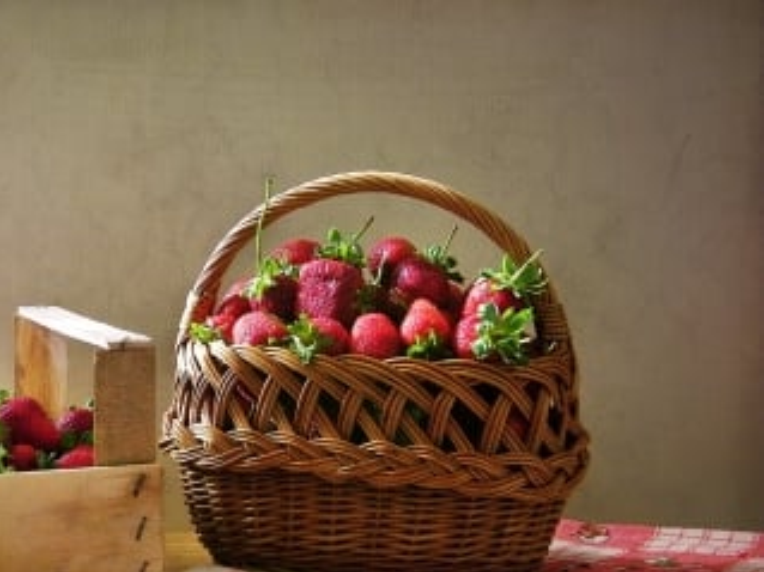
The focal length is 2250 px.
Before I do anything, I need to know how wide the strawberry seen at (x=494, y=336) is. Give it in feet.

Around 0.1 ft

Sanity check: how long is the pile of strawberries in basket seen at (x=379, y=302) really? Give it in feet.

Around 0.6 ft

